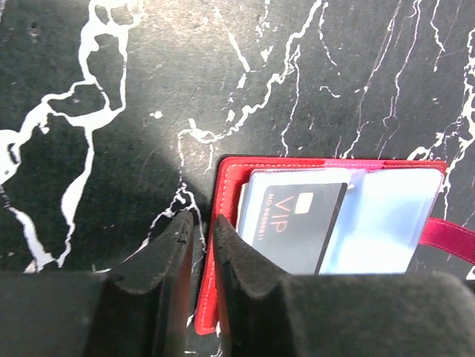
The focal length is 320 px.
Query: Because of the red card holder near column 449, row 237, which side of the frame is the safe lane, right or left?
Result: Left
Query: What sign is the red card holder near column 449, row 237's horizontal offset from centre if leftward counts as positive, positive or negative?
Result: Negative
